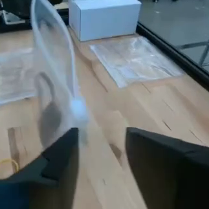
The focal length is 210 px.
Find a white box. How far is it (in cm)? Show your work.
Pixel: (105, 13)
Endpoints: (68, 18), (139, 12)
Apparent size = √((139 - 68)² + (18 - 12)²) = 71 px
Actual size ≈ 17.6 cm
Depth = focal length × actual size / apparent size = 210 × 17.6 / 71 = 52.1 cm
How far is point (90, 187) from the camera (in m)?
0.248
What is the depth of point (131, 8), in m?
0.502
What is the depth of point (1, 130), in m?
0.306
